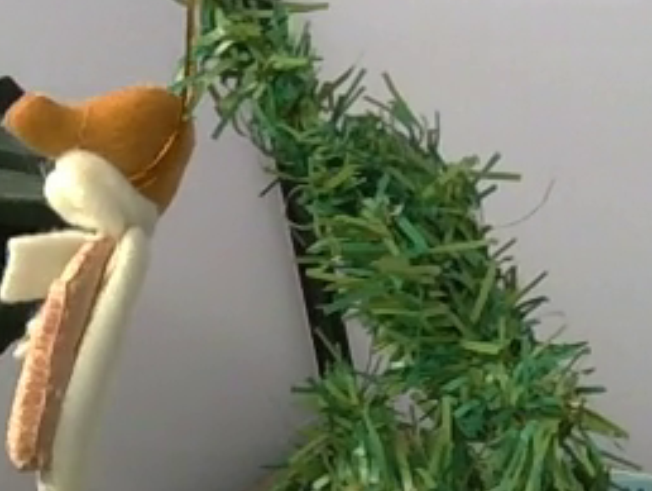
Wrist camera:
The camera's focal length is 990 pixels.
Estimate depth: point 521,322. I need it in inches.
Roughly 9.2 inches from the viewpoint.
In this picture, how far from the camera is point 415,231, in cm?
The camera is 22.5 centimeters from point 415,231.
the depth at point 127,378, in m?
Its depth is about 0.944 meters.
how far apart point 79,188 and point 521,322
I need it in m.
Close to 0.106 meters.
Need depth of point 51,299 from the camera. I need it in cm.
About 21.0 centimeters from the camera.
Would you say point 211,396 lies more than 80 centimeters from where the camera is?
Yes
